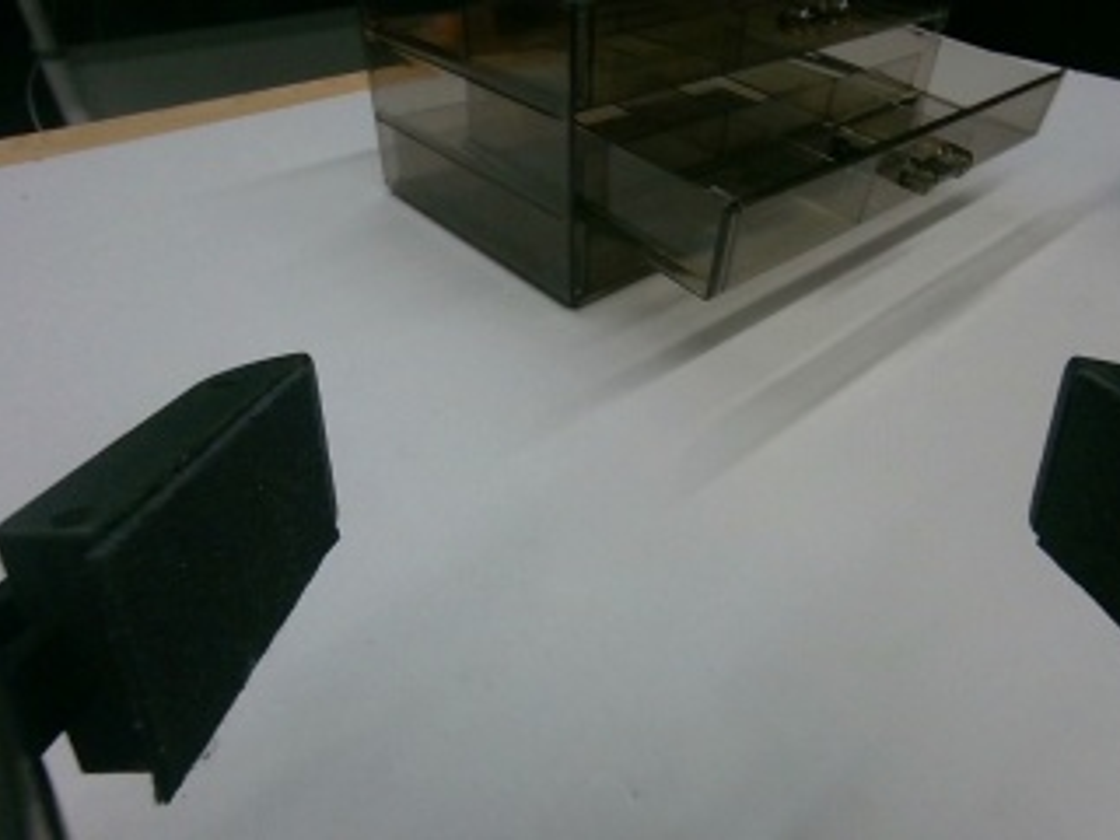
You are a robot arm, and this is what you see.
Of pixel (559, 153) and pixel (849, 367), pixel (849, 367) is lower.
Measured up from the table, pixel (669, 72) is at 8.0 centimetres.
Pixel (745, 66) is 7.5 centimetres above the table.
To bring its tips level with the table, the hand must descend 8.2 centimetres.
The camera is 15.6 centimetres above the table.
